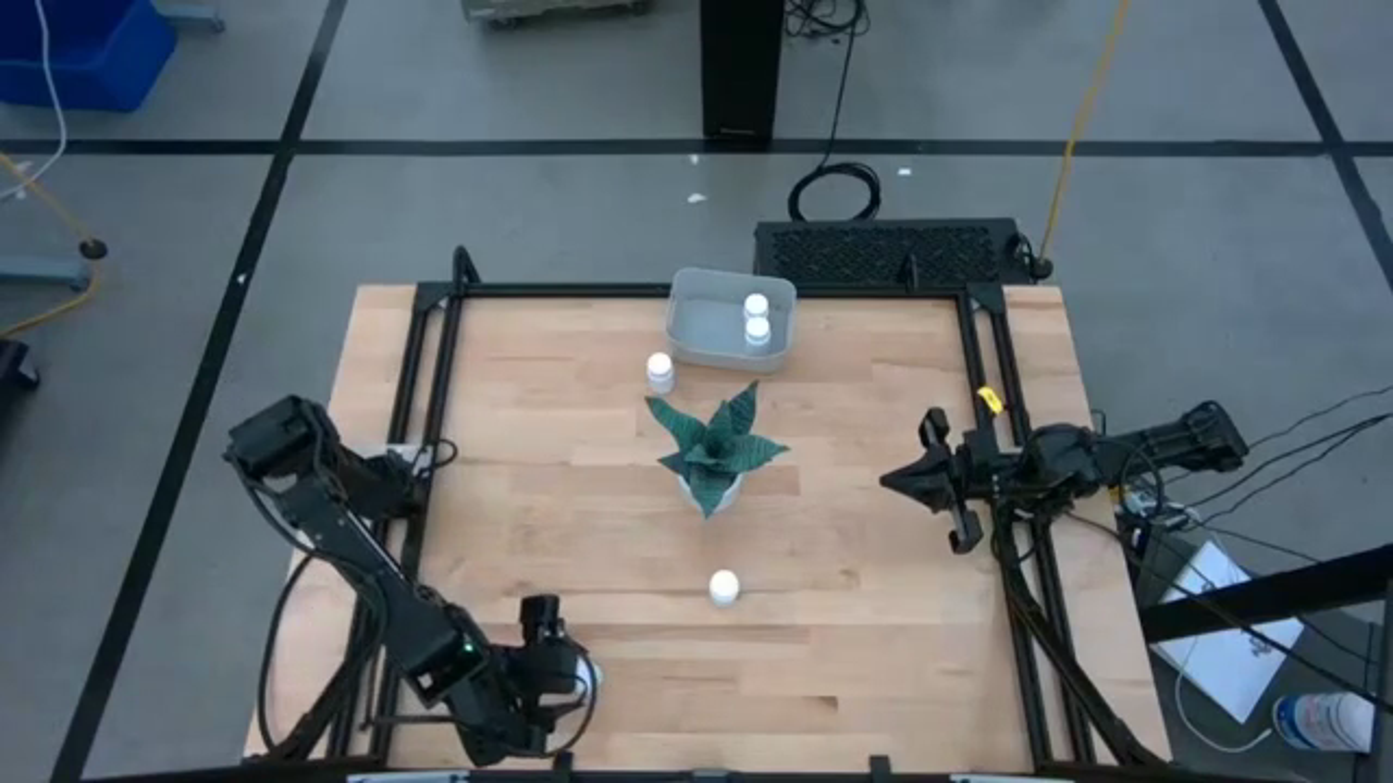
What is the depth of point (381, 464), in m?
0.90
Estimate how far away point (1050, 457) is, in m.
0.77
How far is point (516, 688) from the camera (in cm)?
76.8
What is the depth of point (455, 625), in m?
0.70
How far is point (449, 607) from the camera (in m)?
0.71
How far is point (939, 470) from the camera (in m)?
0.86
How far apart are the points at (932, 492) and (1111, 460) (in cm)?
22.5
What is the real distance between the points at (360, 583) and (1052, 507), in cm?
82.0
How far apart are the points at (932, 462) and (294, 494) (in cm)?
68.7
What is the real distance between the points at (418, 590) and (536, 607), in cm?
17.6
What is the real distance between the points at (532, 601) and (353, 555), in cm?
25.2
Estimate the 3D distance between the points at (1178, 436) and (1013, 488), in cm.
23.4
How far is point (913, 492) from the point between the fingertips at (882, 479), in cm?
4.1
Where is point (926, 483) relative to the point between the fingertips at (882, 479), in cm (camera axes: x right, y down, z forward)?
4.8, 0.3, -1.6
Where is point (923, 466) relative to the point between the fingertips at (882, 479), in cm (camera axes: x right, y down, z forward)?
5.0, -1.6, -0.3
